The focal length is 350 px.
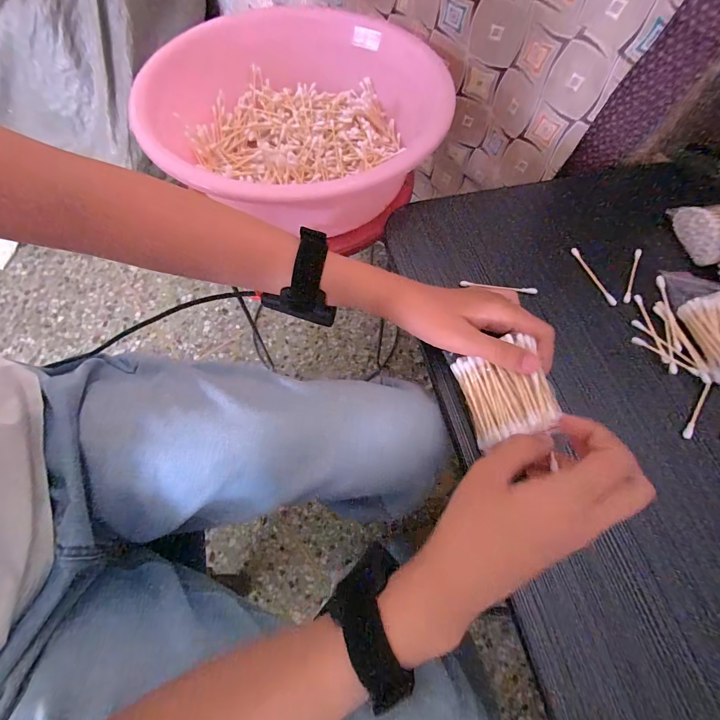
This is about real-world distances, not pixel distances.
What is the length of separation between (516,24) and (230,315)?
0.742m

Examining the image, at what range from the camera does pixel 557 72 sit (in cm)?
38.3

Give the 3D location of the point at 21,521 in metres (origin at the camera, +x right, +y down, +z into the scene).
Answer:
(-0.253, 0.120, 0.262)

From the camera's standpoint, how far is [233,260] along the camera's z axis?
26.2 cm

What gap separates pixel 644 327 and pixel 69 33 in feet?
3.490

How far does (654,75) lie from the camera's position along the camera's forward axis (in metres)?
0.338

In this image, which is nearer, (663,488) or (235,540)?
(663,488)

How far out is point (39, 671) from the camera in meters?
0.242

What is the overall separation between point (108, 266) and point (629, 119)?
3.603ft

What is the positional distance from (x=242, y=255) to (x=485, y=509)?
0.766ft

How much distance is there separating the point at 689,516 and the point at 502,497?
0.566 feet

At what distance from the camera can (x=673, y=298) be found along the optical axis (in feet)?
1.023

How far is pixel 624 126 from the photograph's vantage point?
1.242 feet

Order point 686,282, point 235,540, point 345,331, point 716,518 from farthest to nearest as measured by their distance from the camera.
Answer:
point 345,331 → point 235,540 → point 686,282 → point 716,518

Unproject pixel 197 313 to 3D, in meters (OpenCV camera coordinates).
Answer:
(-0.405, -0.116, 0.875)

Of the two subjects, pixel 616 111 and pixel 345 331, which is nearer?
pixel 616 111

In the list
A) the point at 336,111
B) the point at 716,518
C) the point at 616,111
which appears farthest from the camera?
the point at 336,111

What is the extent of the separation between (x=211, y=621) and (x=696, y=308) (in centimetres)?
46.9

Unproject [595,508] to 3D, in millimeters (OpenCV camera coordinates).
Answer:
(123, 77, 183)

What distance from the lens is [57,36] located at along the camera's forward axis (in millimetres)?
679

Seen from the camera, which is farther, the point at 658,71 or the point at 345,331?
the point at 345,331

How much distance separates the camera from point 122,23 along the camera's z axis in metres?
0.681

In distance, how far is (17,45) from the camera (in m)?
0.727
